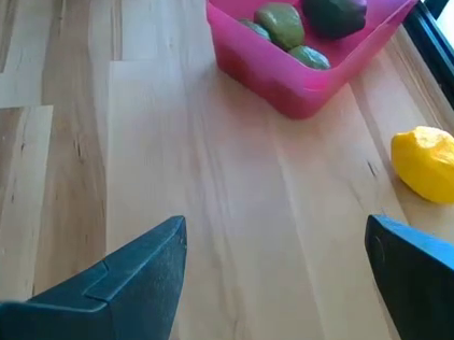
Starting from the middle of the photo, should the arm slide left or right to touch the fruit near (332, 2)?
Right
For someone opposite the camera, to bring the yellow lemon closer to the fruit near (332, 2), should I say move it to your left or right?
Right
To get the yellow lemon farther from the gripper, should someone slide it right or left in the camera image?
Right
